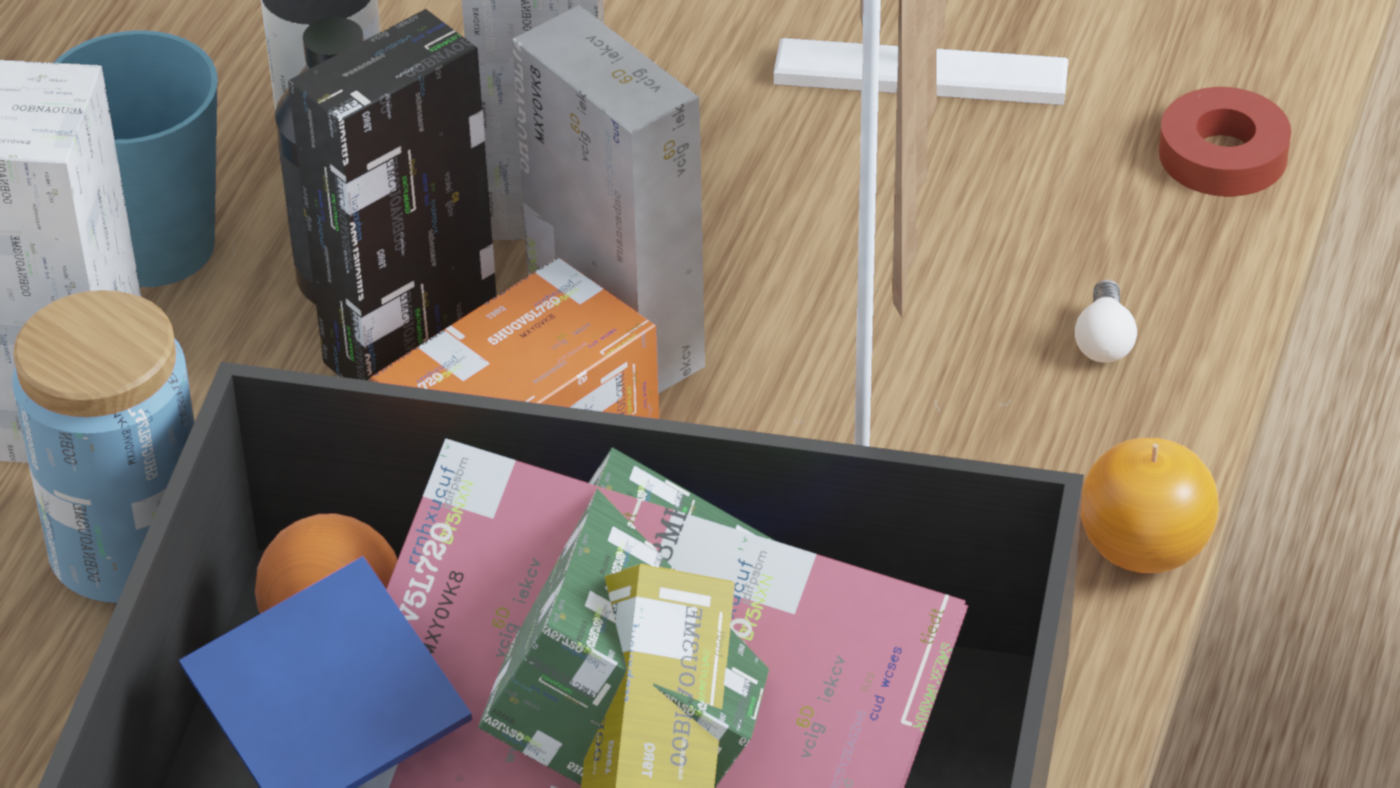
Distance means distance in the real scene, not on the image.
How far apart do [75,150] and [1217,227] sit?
611 mm

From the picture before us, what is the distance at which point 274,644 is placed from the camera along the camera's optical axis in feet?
4.995

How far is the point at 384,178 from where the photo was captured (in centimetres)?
169.8

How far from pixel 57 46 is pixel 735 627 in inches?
26.63

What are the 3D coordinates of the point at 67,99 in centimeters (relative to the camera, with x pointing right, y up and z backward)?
(-29.4, 13.7, -164.7)

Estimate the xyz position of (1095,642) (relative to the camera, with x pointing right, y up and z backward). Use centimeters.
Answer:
(18.6, -11.7, -166.2)

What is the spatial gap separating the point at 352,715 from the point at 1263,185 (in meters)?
0.641

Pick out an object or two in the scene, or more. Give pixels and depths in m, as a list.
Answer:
- box [394, 192]: 1.708 m
- bulb [1105, 325]: 1.777 m

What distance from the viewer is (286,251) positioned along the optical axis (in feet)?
6.131

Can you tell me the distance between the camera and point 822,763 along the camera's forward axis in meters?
1.494

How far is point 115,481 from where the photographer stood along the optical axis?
5.335 ft

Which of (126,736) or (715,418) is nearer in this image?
(126,736)

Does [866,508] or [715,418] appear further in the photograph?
[715,418]

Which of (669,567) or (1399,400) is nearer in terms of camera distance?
(669,567)

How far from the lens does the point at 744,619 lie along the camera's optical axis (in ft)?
4.984

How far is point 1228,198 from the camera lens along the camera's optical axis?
1887 millimetres

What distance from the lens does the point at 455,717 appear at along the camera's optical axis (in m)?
1.502

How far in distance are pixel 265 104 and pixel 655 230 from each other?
338 millimetres
